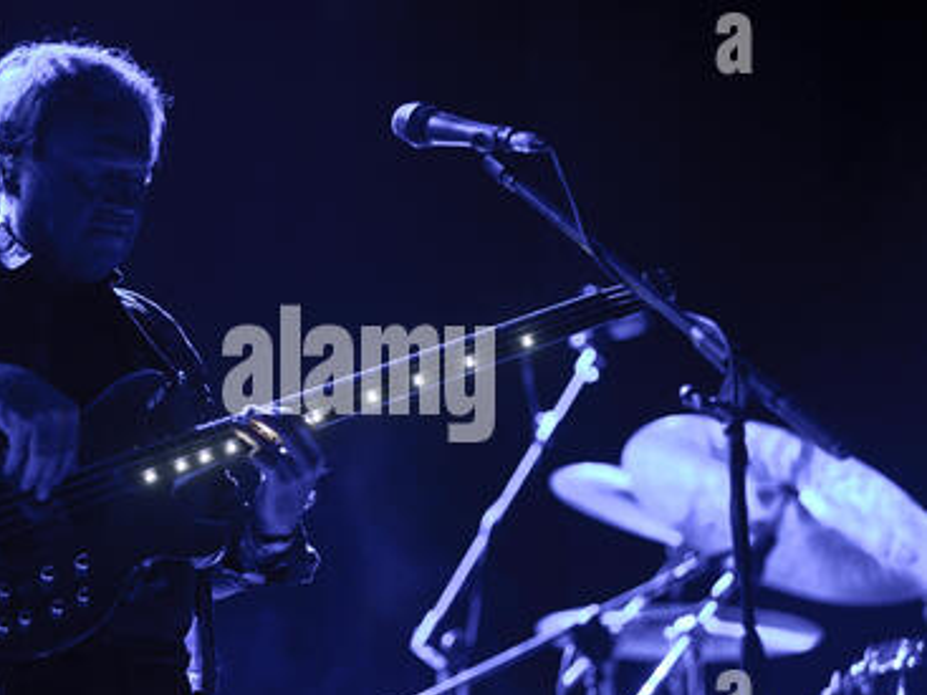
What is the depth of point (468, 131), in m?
4.69
